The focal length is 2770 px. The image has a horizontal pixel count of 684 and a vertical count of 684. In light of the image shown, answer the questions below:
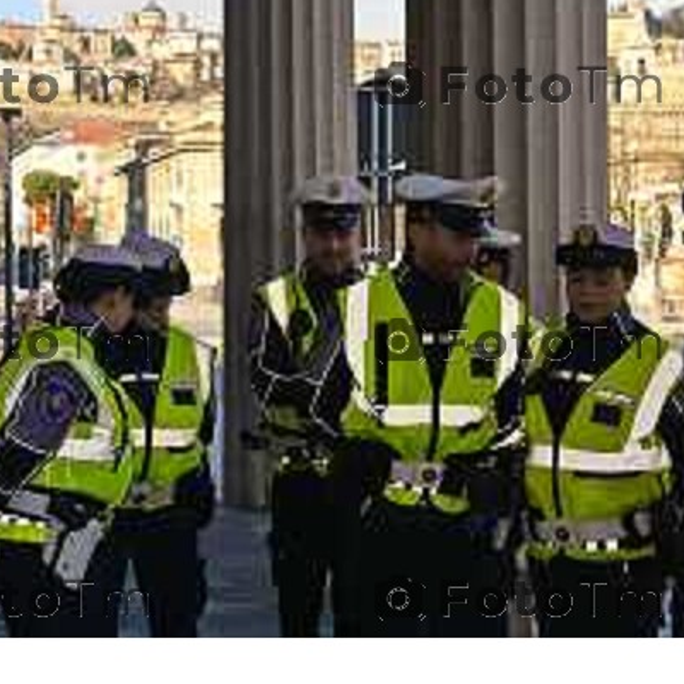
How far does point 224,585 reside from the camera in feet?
32.3

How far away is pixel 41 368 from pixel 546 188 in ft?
6.05

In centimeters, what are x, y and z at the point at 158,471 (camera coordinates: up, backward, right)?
(-45, -955, -64)

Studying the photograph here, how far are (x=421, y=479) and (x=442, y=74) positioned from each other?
1.45 metres

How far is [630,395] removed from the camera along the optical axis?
9262mm

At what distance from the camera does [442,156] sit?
377 inches

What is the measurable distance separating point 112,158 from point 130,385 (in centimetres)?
85

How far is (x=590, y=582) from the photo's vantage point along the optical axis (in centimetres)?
944

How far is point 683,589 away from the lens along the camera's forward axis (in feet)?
30.3

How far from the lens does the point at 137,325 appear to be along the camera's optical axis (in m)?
9.50

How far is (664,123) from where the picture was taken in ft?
31.6

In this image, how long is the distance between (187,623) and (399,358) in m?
1.31

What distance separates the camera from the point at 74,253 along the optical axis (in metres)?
9.67

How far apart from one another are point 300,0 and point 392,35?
0.63 meters

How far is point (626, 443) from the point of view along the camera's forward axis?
9.23m

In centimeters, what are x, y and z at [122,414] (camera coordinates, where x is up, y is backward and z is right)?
(-25, -945, -75)

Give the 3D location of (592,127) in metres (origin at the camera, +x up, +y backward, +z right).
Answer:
(0.74, -9.58, 0.87)

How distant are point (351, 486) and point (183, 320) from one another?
0.83m
